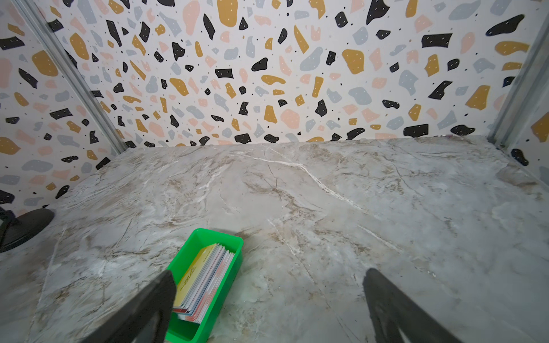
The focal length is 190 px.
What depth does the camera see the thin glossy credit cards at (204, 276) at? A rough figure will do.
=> 26cm
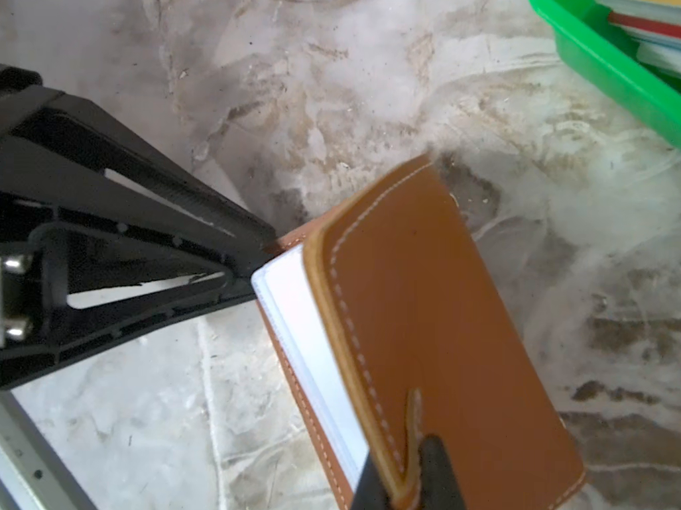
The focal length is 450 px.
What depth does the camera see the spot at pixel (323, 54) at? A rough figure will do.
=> 18cm
